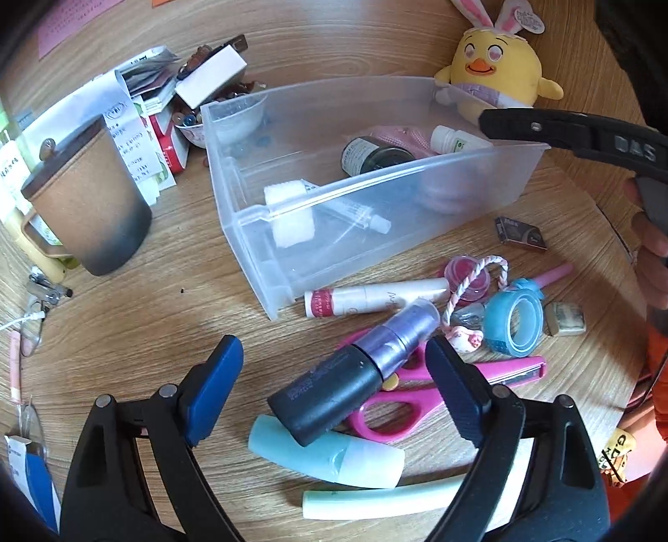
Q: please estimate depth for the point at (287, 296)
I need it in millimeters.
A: 137
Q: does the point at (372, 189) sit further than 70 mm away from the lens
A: yes
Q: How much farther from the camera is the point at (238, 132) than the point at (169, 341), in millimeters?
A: 60
